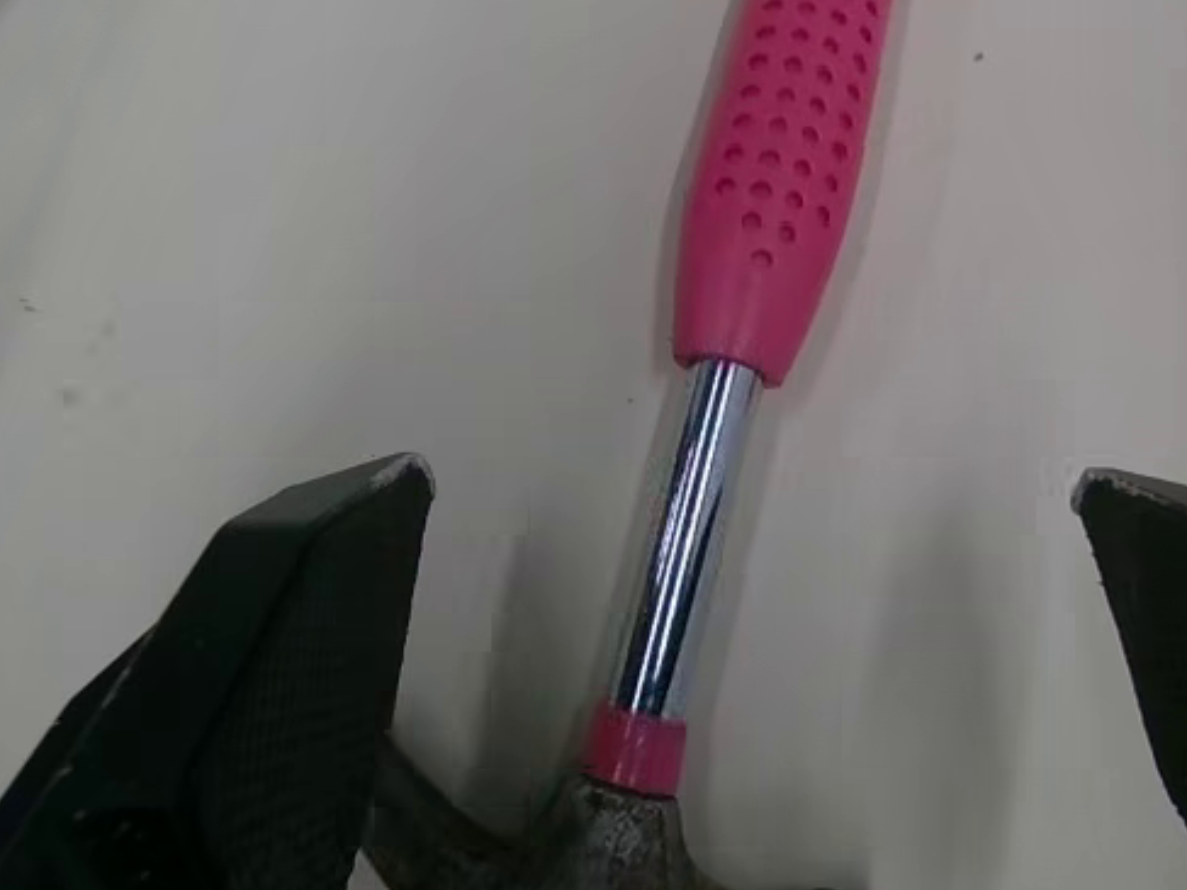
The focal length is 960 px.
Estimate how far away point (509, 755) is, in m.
0.12
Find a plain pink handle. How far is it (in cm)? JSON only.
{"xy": [769, 200], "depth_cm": 12.3}
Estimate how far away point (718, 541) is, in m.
0.12
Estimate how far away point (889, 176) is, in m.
0.14
